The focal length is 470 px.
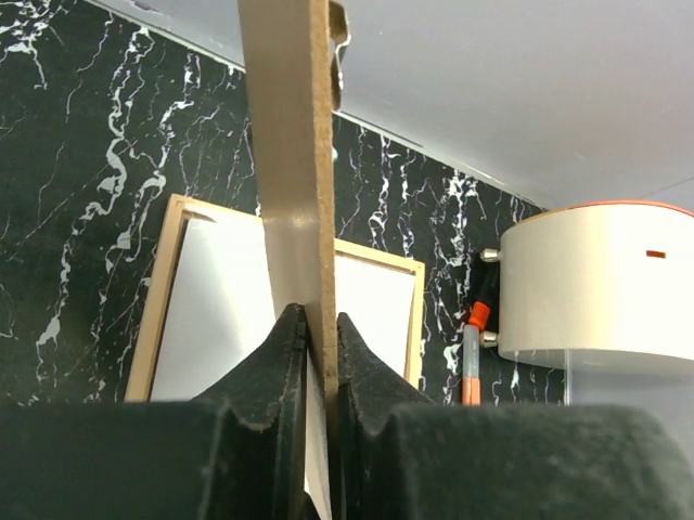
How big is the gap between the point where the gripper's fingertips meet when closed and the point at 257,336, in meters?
0.387

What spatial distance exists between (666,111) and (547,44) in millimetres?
202

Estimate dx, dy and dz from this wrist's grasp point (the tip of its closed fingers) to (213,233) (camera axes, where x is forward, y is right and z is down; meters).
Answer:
(0.358, -0.139, -0.048)

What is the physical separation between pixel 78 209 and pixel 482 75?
1.592ft

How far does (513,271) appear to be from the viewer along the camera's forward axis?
623 millimetres

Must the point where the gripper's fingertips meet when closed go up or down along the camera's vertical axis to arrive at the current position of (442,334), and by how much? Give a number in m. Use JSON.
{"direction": "down", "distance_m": 0.084}

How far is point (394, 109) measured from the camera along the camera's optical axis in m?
0.659

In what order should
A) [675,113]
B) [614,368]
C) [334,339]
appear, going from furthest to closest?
[614,368], [675,113], [334,339]

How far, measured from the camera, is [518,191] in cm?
79.6

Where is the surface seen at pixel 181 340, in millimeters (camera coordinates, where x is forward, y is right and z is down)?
(477, -171, 84)

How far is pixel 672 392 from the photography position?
66.5 centimetres

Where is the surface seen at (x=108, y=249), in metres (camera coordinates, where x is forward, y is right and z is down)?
(0.464, -0.240, -0.010)

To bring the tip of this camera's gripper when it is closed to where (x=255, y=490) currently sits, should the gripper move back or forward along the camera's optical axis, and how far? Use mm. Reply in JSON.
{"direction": "back", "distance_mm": 99}

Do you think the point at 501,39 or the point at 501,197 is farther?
the point at 501,197

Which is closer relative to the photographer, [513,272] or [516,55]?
[516,55]

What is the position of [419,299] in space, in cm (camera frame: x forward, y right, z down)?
(62.3, 9.5, 5.2)

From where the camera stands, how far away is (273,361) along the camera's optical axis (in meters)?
0.099

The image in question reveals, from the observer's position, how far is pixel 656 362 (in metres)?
0.535

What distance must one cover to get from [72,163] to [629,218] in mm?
597

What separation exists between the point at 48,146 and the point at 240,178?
0.198m

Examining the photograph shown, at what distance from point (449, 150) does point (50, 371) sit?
23.31 inches

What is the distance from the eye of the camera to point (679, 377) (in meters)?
0.663

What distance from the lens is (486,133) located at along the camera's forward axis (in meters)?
0.686

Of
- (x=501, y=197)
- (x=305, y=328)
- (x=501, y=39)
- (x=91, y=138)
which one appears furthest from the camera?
(x=501, y=197)

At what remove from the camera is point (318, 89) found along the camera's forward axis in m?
0.089

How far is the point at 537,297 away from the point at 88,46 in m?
0.587

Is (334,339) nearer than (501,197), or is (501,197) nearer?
(334,339)
